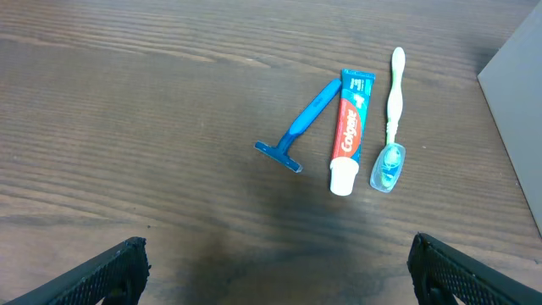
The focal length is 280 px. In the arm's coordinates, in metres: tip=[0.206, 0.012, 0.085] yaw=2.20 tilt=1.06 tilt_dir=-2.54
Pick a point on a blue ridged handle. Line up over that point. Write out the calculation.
Blue ridged handle: pixel (307, 117)
Spot straight below the gripper: (263, 291)
Error right in the picture ~ 0.034 m
Error up in the picture ~ 0.134 m
Picture right, in the arm's axes = (cos(yaw), sin(yaw)) = (cos(2.20), sin(2.20)) = (-0.589, 0.808)
Picture up, in the arm's axes = (-sin(yaw), cos(yaw)) = (-0.808, -0.589)
Move = error right * picture right + error up * picture up = 0.034 * (-0.589, 0.808) + 0.134 * (-0.808, -0.589) = (-0.128, -0.051) m
Goal = tip + move = (0.206, 0.012) + (-0.128, -0.051) = (0.078, -0.039) m
Length of the move = sqrt((-0.128)**2 + (-0.051)**2) = 0.138 m
Lined up to begin with (within 0.02 m)? 0.138 >= 0.02, so no
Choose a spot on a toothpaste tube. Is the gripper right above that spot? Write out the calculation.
Toothpaste tube: pixel (358, 80)
Spot straight below the gripper: (263, 291)
Error right in the picture ~ 0.089 m
Error up in the picture ~ 0.185 m
Picture right, in the arm's axes = (cos(yaw), sin(yaw)) = (cos(2.20), sin(2.20)) = (-0.589, 0.808)
Picture up, in the arm's axes = (-sin(yaw), cos(yaw)) = (-0.808, -0.589)
Move = error right * picture right + error up * picture up = 0.089 * (-0.589, 0.808) + 0.185 * (-0.808, -0.589) = (-0.202, -0.037) m
Goal = tip + move = (0.206, 0.012) + (-0.202, -0.037) = (0.004, -0.025) m
Length of the move = sqrt((-0.202)**2 + (-0.037)**2) = 0.205 m
Lined up (within 0.02 m)? 0.205 >= 0.02, so no
